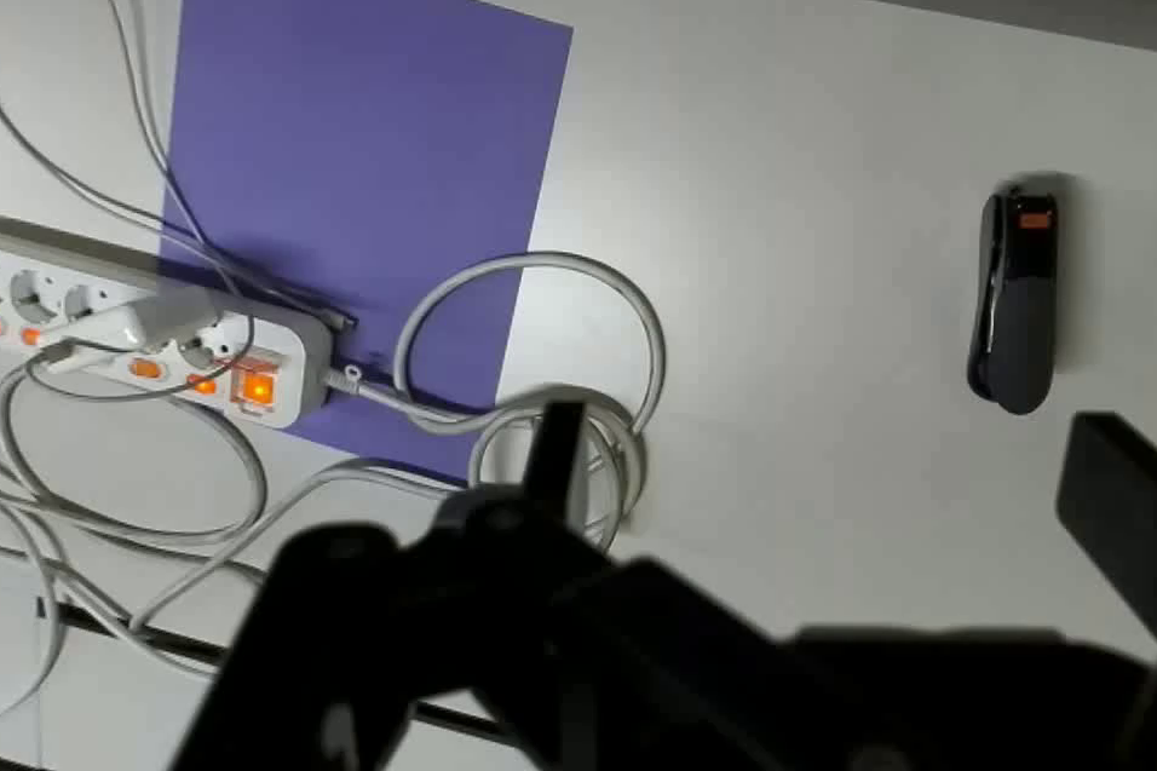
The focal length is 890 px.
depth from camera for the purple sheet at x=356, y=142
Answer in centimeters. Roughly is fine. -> 59 cm
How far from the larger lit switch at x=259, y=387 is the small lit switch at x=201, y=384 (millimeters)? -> 45 mm
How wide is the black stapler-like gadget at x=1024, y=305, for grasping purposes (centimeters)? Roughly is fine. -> 4 cm
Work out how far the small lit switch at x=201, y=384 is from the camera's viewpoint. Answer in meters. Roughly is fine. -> 0.61 m
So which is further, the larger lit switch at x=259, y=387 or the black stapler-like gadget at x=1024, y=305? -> the larger lit switch
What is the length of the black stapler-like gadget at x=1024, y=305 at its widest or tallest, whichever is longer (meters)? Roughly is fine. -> 0.13 m
